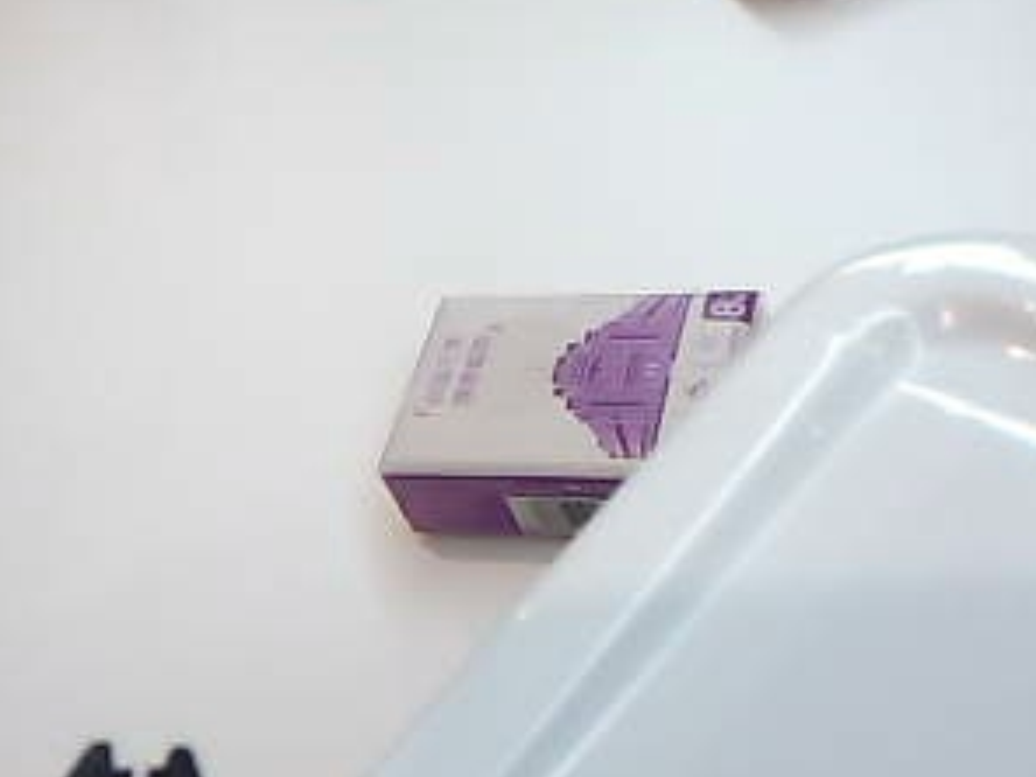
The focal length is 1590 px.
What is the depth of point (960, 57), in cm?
42.0
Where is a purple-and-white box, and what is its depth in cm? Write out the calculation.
Position in the image: (533, 407)
Opposite edges: (568, 299), (574, 530)
Size in pixels = sqrt((574 - 568)^2 + (530 - 299)^2) = 231 px
Real size: about 5.2 cm
Depth = focal length * real size / size in pixels = 1590 * 5.2 / 231 = 35.8 cm
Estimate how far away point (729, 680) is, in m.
0.303
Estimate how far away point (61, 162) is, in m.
0.552
